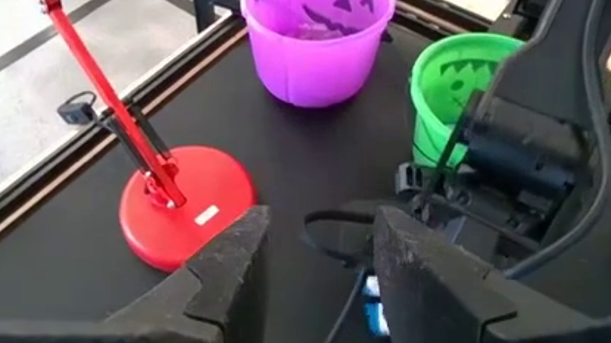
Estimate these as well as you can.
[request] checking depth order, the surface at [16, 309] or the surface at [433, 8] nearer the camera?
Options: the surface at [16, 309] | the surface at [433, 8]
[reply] the surface at [16, 309]
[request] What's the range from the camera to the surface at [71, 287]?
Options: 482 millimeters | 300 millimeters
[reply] 482 millimeters
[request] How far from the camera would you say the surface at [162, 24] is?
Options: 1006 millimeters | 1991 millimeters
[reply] 1991 millimeters
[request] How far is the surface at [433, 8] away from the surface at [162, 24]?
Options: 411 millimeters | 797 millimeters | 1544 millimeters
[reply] 1544 millimeters
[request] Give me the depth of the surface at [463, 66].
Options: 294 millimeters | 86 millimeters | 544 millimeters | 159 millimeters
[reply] 544 millimeters
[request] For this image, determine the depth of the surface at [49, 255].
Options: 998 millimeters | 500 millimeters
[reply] 500 millimeters
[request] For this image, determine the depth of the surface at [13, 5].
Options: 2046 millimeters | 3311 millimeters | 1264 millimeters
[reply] 2046 millimeters
